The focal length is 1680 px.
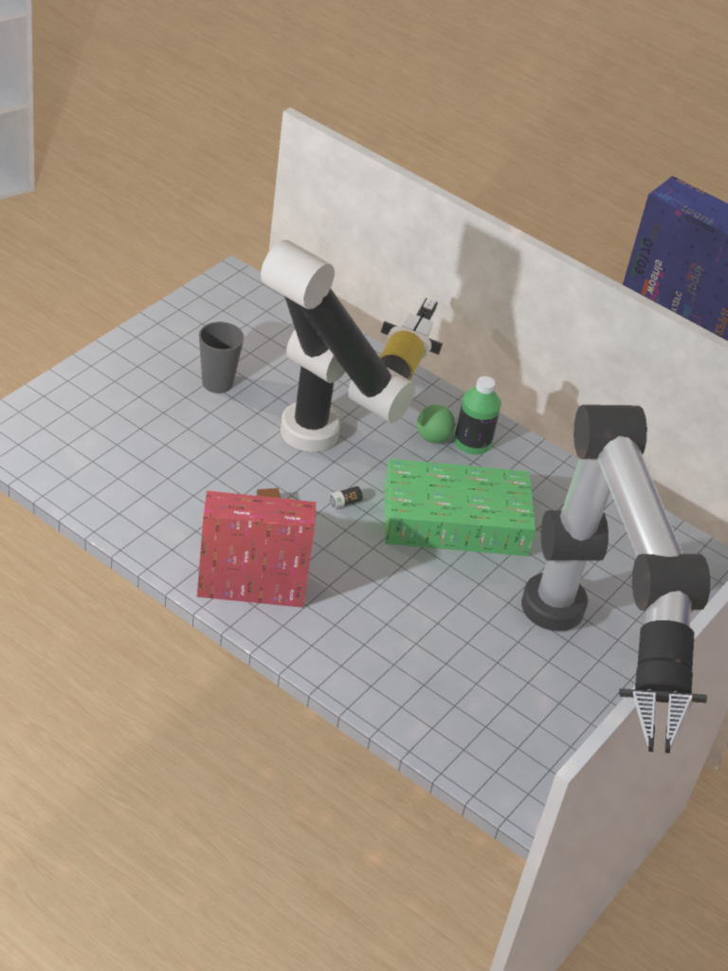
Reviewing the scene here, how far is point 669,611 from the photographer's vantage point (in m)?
2.223

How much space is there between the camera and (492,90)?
5.077m

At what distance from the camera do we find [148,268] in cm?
424.5

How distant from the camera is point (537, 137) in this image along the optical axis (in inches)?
193.70

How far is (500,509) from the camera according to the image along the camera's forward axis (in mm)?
2717

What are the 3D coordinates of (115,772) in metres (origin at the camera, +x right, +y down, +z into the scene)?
(-0.465, 0.536, 3.140)

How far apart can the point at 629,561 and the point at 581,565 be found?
8.90 inches

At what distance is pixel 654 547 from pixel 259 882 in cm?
113.1

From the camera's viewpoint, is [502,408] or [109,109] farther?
[109,109]

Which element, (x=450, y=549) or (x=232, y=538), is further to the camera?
(x=450, y=549)

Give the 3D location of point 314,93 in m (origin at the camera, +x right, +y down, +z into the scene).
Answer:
(-0.146, -1.153, 4.942)

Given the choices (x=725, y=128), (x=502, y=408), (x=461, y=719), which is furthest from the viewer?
(x=725, y=128)

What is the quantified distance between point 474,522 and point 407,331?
39.5 centimetres

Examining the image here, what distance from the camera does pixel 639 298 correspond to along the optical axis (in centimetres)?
284.7

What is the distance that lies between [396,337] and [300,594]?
0.540 metres

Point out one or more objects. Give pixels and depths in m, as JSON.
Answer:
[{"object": "box", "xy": [459, 507], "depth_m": 2.708}, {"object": "battery", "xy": [345, 497], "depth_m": 2.750}]

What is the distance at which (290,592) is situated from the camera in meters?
2.572

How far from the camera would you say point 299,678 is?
249.6cm
